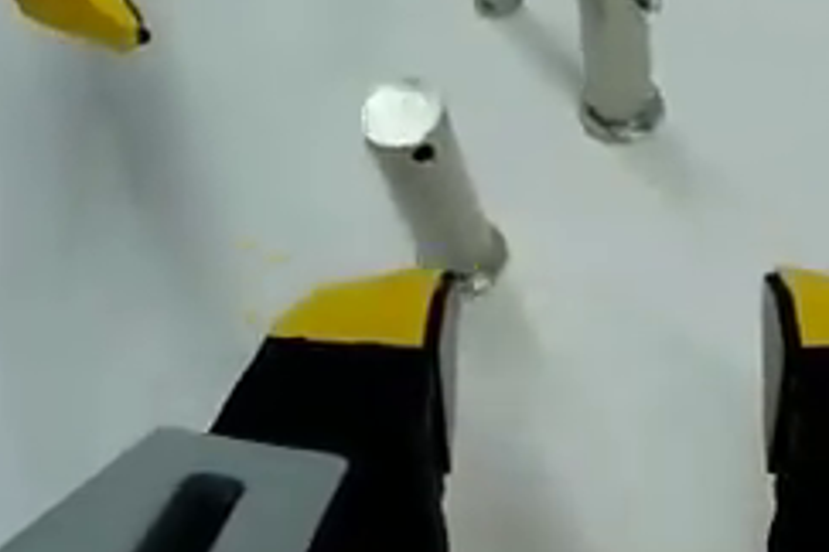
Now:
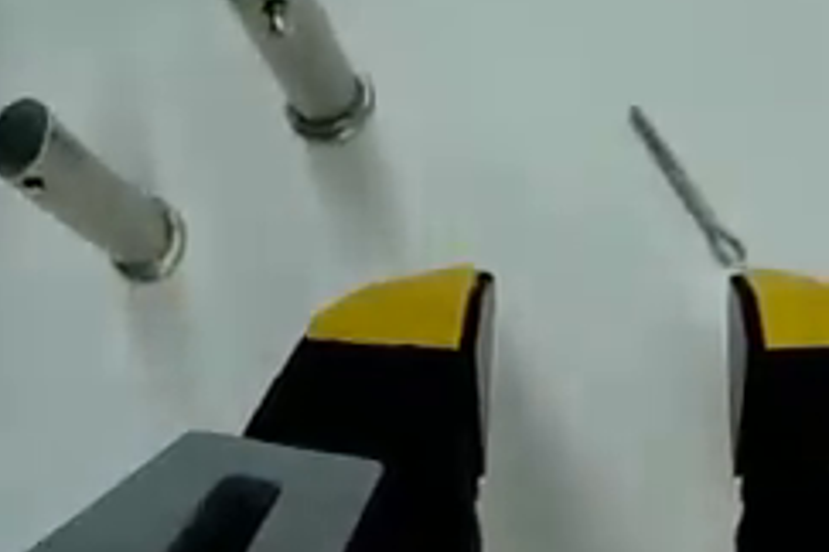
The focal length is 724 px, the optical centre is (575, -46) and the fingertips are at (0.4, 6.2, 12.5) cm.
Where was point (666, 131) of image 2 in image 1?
out of view
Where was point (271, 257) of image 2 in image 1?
[603, 246]
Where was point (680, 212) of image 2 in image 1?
out of view
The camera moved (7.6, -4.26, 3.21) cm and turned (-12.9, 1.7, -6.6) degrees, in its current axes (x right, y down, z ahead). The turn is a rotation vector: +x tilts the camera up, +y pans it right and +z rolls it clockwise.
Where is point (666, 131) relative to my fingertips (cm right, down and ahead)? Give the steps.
In image 1: out of view, so can't triangulate
Estimated depth ≈ 19.4 cm
Right of the camera ≈ 2.5 cm
Down from the camera ≈ 4.9 cm
From the fingertips = (right, down, depth) - fingertips = (2.5, 4.9, 19.4) - (0.4, 6.2, 12.5) = (2.1, -1.3, 6.9) cm
Is that point where the fingertips would close? no
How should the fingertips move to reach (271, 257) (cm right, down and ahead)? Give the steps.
In image 1: (603, 246)
Lens distortion: too large to triangulate
Estimated depth ≈ 16.6 cm
Right of the camera ≈ -8.0 cm
Down from the camera ≈ 8.0 cm
From the fingertips = (right, down, depth) - fingertips = (-8.0, 8.0, 16.6) - (0.4, 6.2, 12.5) = (-8.4, 1.8, 4.1) cm
Is that point where the fingertips would close? no
